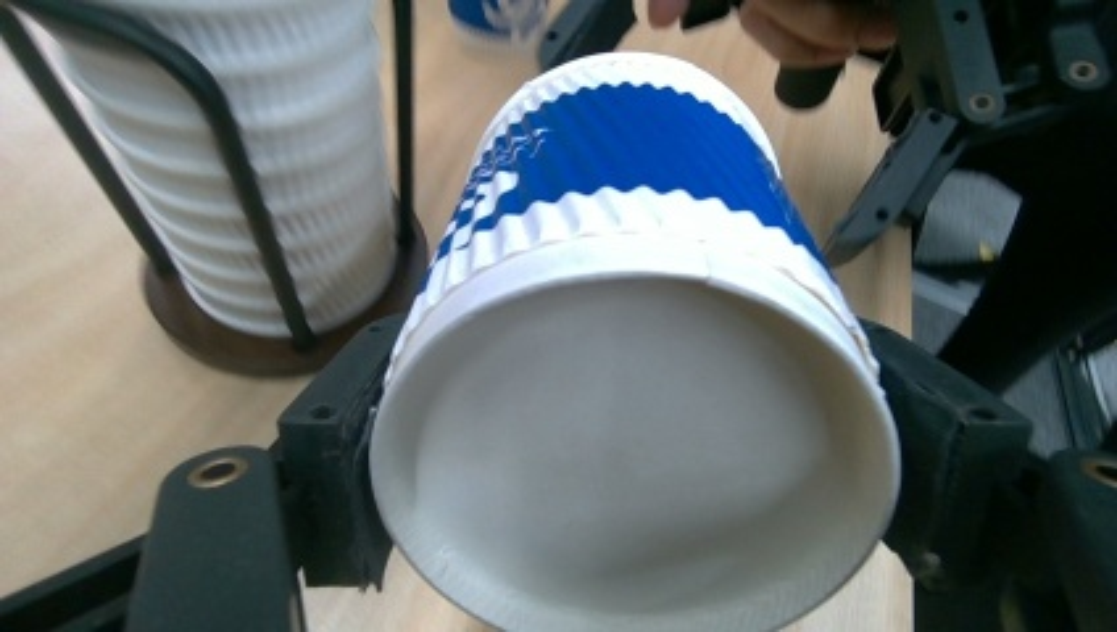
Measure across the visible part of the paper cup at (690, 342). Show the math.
Physical size: about 5.1 cm
Edge pixels: (399, 342), (865, 342)
Size in the image = 865 - 399 = 466 px
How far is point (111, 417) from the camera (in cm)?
19.4
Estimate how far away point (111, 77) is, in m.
0.131
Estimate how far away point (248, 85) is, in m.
0.135
